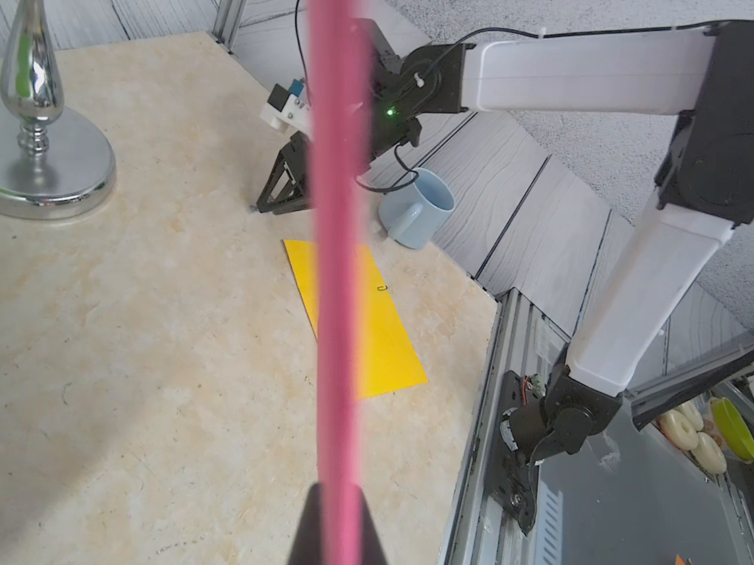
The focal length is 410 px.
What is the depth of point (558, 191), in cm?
70.0
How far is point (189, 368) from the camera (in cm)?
37.4
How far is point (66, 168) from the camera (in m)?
0.403
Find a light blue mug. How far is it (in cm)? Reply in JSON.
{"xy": [416, 209], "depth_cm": 61.0}
